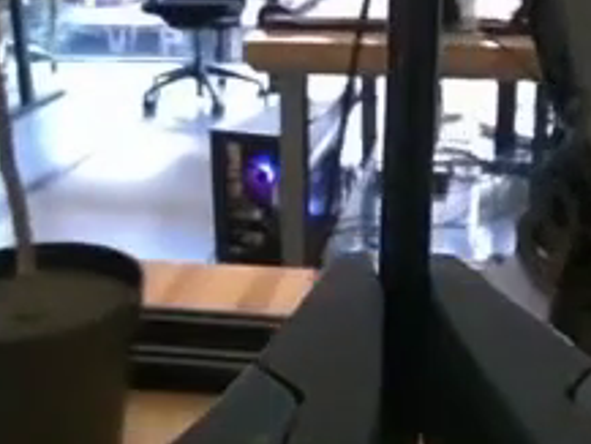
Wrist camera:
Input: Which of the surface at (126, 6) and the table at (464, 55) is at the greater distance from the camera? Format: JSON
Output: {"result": "surface at (126, 6)"}
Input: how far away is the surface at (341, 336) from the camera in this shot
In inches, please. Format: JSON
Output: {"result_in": 3.2}
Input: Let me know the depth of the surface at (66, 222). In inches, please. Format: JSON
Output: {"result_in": 127.7}
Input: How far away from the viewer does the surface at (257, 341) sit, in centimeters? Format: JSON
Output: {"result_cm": 60.7}
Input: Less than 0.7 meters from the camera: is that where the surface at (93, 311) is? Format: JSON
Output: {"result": true}
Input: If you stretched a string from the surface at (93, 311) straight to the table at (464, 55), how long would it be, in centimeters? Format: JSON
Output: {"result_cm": 118.0}
